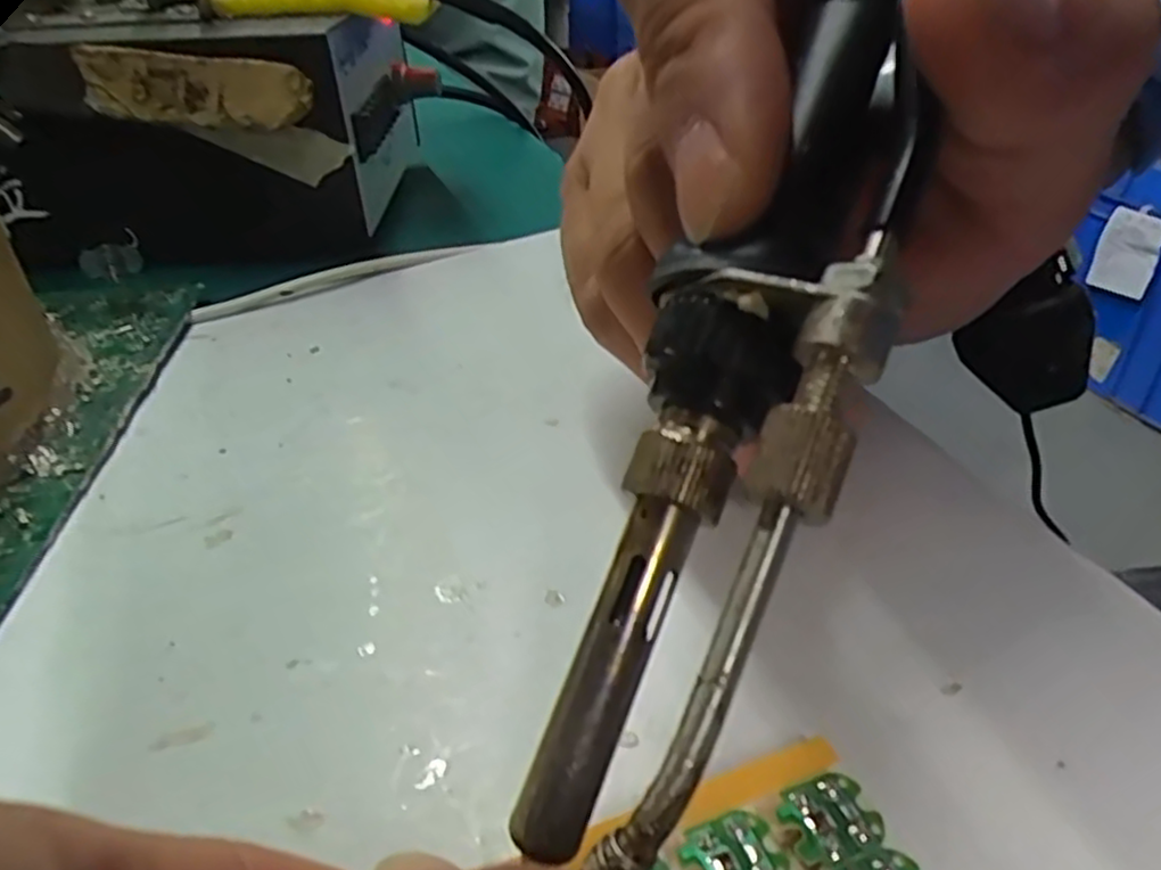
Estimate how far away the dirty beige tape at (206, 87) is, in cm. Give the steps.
Endpoints: (82, 78), (312, 100)
Physical span: about 6.4 cm
Span in the image = sqrt((312 - 82)^2 + (100 - 78)^2) = 231 px
Focal length: about 770 px
Depth = focal length * physical span / span in the image = 770 * 6.4 / 231 = 21.3 cm
